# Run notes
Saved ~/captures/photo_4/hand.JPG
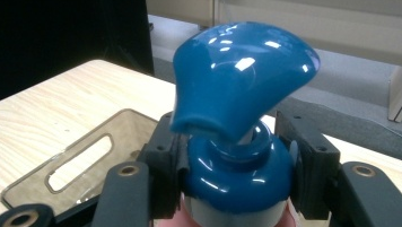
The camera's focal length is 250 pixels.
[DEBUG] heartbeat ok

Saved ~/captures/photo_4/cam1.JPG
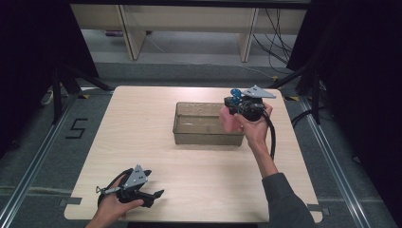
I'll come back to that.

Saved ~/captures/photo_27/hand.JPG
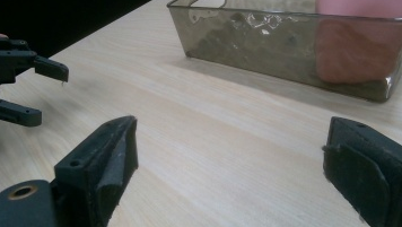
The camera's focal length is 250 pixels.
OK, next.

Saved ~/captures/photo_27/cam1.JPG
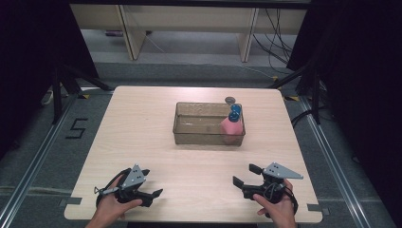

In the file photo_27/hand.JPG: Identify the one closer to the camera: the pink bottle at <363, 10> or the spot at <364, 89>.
The pink bottle at <363, 10>
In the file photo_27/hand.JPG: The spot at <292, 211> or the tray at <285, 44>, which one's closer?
The spot at <292, 211>
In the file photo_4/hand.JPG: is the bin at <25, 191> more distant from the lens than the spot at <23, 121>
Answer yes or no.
No
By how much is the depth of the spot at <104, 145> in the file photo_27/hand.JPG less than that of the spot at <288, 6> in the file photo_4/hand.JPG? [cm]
128.9 centimeters
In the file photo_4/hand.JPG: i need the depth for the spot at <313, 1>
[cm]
128.2 centimeters
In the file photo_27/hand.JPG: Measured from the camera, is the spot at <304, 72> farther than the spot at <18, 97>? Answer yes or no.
No
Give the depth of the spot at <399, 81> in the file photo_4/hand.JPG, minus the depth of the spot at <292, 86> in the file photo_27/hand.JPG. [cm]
116.5 centimeters
